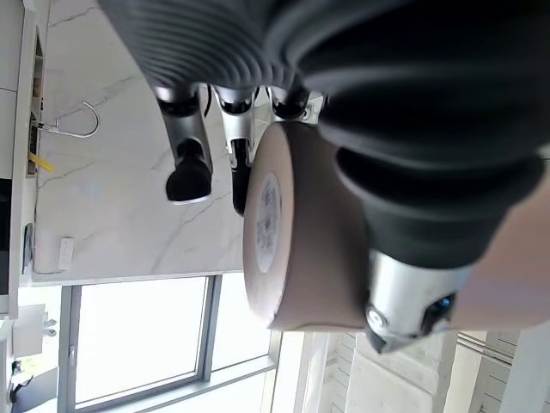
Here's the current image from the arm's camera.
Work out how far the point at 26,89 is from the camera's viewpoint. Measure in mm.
1156 mm
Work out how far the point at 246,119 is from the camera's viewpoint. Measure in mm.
138 mm
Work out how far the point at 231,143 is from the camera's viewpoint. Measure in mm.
148 mm
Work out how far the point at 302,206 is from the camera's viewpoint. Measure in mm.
83 mm
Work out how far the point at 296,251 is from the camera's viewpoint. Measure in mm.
83 mm
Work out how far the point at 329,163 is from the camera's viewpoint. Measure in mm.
85 mm
